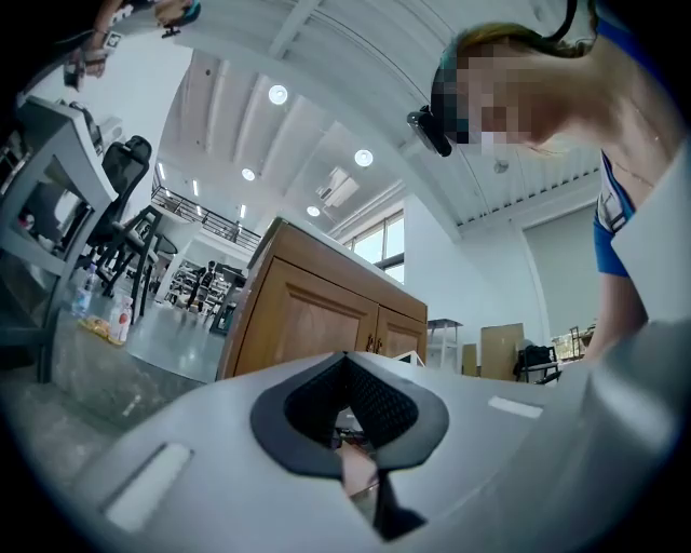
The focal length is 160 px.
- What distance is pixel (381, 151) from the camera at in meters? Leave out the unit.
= 1.72
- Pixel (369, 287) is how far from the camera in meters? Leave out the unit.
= 0.41
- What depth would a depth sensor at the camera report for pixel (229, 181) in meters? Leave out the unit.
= 5.93
